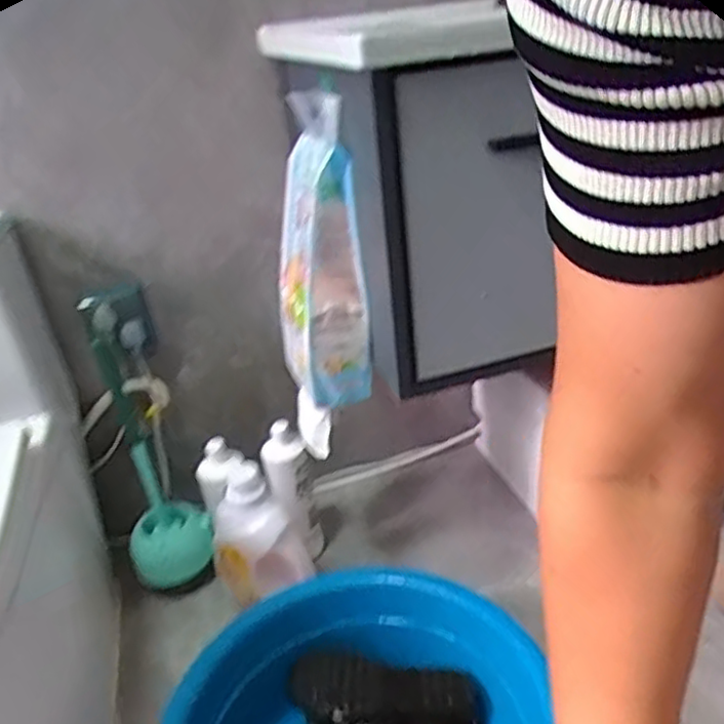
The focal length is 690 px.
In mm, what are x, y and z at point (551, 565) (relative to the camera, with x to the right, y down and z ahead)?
(90, 97, 327)

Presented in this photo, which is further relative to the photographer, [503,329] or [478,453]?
[478,453]

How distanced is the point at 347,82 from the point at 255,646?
0.729m

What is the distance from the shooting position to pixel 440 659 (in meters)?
0.908

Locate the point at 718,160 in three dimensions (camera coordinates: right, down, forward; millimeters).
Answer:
(117, -66, 226)

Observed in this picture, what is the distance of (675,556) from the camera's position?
1.008 ft

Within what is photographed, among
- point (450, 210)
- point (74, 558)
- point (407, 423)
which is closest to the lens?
point (450, 210)

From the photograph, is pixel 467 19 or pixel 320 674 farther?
pixel 467 19

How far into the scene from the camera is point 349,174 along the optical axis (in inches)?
32.95

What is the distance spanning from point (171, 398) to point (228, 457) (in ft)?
0.595

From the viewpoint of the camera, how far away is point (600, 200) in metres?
0.254

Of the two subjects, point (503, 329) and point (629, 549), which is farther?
point (503, 329)

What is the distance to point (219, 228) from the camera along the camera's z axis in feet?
4.109

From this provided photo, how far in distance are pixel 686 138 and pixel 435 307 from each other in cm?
59.7

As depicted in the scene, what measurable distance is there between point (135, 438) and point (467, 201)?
807 mm

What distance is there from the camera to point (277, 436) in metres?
1.144

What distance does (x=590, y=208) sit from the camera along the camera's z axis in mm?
258

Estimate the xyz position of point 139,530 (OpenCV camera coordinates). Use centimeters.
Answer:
(-38.4, 29.1, 118.5)

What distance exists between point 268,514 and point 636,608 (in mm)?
768

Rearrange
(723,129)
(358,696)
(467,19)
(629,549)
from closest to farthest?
(723,129) < (629,549) < (358,696) < (467,19)

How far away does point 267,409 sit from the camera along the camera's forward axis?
146.7 cm

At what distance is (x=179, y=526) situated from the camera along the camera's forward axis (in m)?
1.212

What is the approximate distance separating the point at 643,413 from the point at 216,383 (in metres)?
1.148
